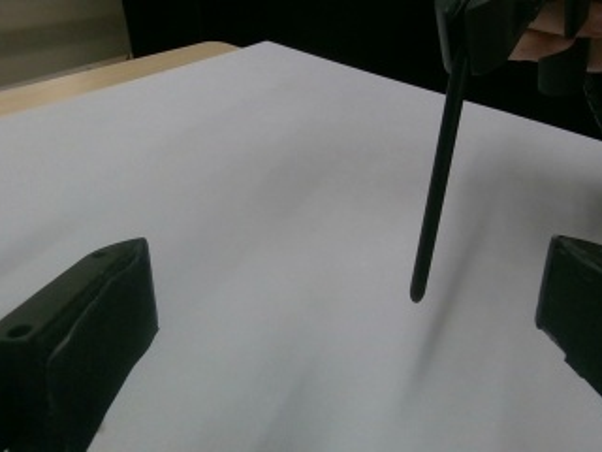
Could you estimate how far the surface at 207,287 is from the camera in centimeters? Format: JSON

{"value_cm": 22.2}

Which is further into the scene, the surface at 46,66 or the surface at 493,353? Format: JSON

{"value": "surface at 46,66"}

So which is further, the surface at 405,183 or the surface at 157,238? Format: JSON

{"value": "surface at 405,183"}

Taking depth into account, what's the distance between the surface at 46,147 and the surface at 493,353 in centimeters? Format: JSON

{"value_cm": 33.6}

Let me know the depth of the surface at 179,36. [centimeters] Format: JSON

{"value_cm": 131.7}

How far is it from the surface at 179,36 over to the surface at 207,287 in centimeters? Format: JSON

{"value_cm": 131.8}

